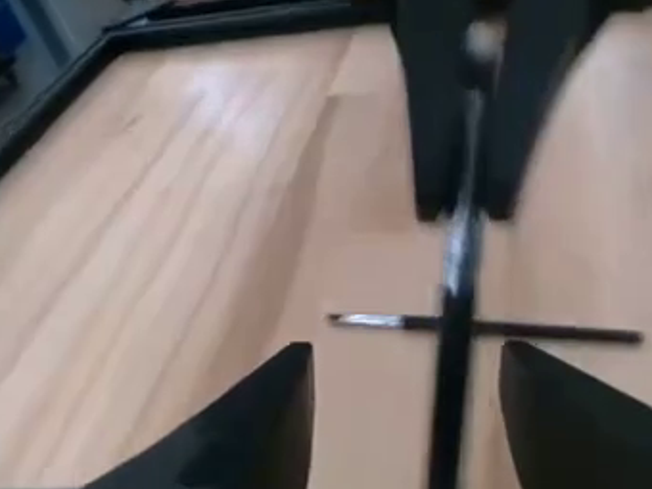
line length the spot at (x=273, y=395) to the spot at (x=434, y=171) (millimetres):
43
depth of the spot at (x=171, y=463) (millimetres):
65
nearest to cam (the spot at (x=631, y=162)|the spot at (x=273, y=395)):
spot at (x=273, y=395)
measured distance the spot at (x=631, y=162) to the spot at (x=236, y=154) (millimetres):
254
